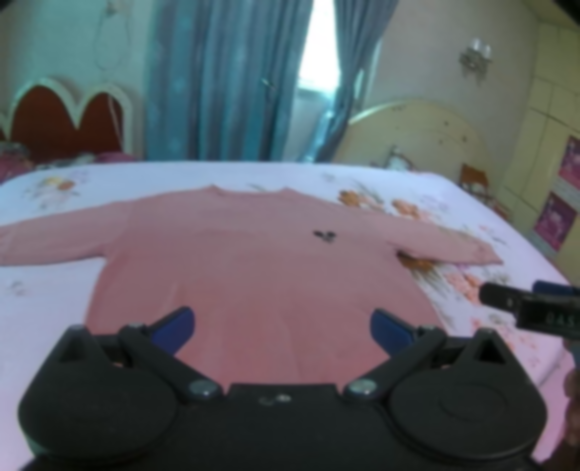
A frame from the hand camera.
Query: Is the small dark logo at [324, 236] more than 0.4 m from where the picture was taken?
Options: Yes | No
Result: Yes
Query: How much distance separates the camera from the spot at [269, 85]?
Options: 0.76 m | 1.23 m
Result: 1.23 m
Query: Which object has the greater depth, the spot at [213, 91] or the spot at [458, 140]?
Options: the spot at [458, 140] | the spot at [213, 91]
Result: the spot at [458, 140]
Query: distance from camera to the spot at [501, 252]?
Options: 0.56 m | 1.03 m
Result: 0.56 m
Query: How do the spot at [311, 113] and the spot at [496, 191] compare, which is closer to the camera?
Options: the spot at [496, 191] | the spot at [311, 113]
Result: the spot at [311, 113]
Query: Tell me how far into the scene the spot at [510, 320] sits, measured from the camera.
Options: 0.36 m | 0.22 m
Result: 0.36 m
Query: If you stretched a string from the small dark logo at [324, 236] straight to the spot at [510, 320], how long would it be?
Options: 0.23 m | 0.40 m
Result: 0.40 m
